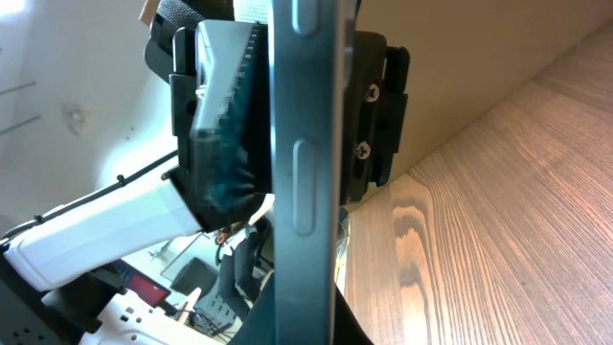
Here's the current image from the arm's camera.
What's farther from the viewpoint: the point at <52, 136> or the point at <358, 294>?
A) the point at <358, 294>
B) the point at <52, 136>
B
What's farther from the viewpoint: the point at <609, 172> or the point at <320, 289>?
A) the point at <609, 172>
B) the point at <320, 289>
A
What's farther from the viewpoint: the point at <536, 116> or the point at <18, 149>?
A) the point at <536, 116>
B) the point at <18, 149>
B
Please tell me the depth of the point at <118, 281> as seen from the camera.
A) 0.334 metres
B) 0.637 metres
A
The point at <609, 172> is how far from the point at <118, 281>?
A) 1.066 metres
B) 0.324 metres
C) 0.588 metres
C
